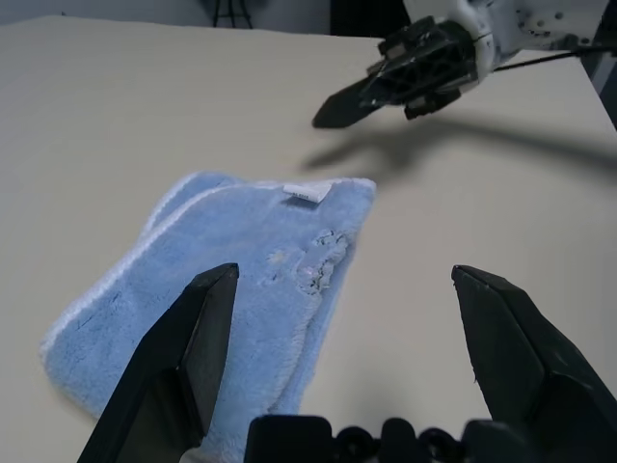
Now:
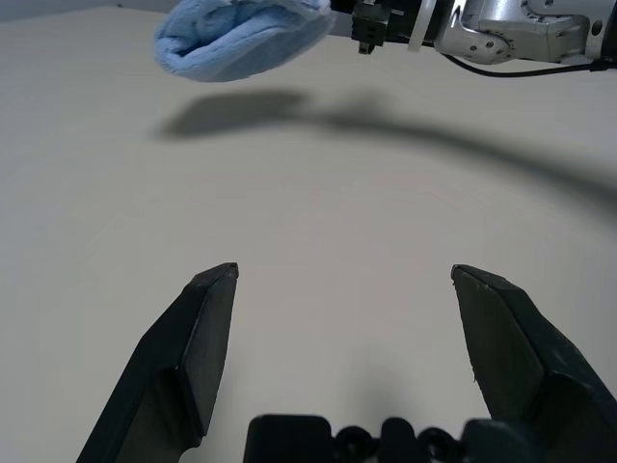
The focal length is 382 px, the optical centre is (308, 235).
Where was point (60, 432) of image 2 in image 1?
out of view
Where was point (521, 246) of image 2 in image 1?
[474, 237]
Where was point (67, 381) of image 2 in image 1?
[32, 430]
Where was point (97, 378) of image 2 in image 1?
[63, 422]
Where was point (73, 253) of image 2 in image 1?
[31, 293]
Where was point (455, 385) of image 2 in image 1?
[415, 385]
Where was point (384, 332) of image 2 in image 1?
[345, 340]
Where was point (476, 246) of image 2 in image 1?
[432, 242]
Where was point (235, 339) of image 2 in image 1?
hidden
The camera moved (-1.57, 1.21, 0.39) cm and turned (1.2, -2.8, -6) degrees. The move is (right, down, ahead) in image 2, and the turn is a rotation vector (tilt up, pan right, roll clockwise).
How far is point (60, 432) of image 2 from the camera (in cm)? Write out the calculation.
In image 1: out of view, so can't triangulate
Estimated depth ~ 15.5 cm
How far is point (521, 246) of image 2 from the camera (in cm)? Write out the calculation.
In image 1: (474, 237)
Lens distortion: small
Corrected for the turn = (474, 237) rotated by (-1.2, 2.8, 6) degrees = (495, 264)
Disparity in x = 495 - 521 = -26 px
Pixels from centre = 495 - 308 = 187 px
Depth = (focal length * move right - pixels from centre * move ahead) / disparity = (382 * (-1.57) - 187 * 0.39) / (-26) = (-599.74 - 72.93) / (-26) = -672.67 / (-26) = 25.9 cm
